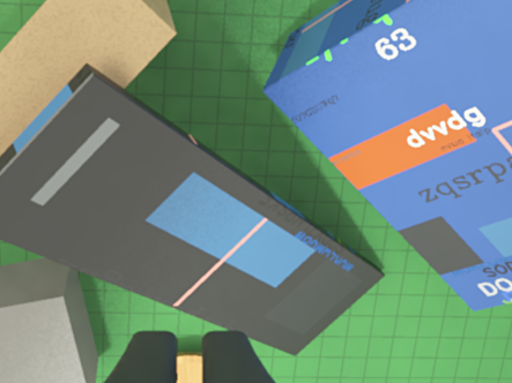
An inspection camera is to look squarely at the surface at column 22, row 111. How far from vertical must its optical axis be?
0 degrees
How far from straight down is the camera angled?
24 degrees
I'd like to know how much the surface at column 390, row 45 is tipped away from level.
35 degrees
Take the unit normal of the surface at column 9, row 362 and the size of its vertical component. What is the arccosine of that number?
0 degrees
